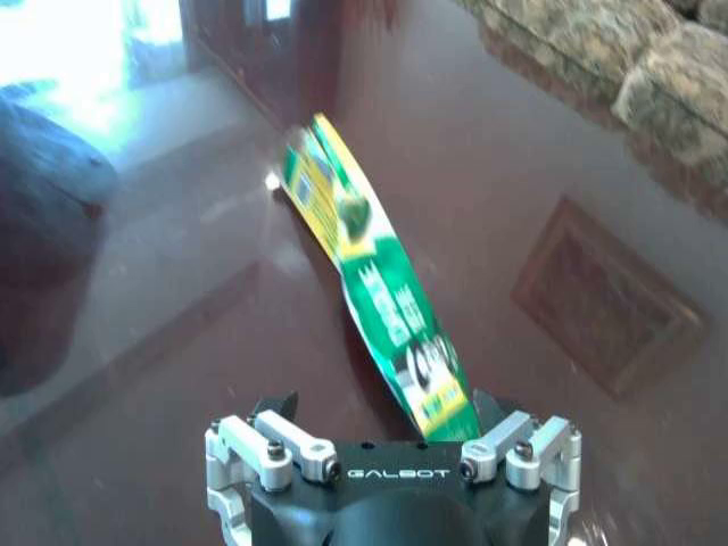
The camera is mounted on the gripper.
**Distance from the spot at pixel (642, 295) to the spot at pixel (596, 188)? Report lengths in m. Return JSON.**
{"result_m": 0.138}

**Distance from the spot at pixel (655, 327) to the spot at pixel (652, 362)? Report lengths in m. Return JSON.**
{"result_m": 0.042}

**Distance from the spot at pixel (56, 60) to the spot at pixel (261, 80)? Report lengths in m. Return JSON.**
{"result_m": 0.220}

**Is the spot at pixel (261, 80) nearer to the camera than the spot at pixel (655, 327), or the other way round? Return JSON.**
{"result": "spot at pixel (655, 327)"}

**Farther one, the spot at pixel (446, 79) or the spot at pixel (56, 60)? Return JSON.**
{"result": "spot at pixel (446, 79)"}

